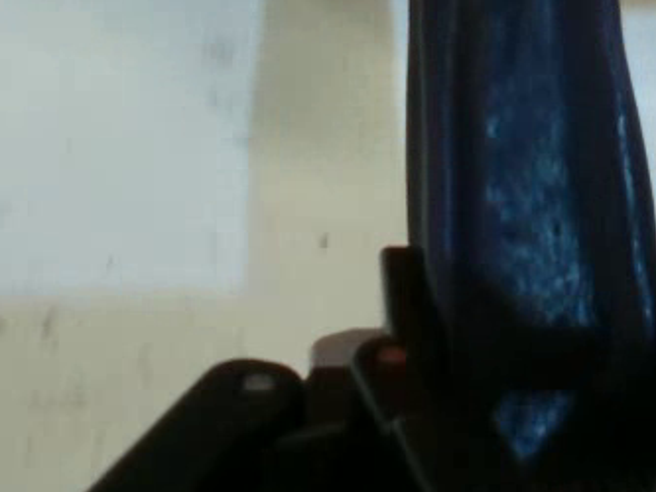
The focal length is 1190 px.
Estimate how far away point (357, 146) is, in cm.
33.6
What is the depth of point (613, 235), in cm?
15.6
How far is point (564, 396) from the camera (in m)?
0.15
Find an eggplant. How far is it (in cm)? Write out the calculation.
Location: (532, 225)
Edge pixels: (410, 54), (622, 40)
Size in pixels = √((622 - 410)² + (54 - 40)²) = 212 px
Actual size ≈ 3.0 cm
Depth = focal length · actual size / size in pixels = 1190 · 3.0 / 212 = 16.8 cm
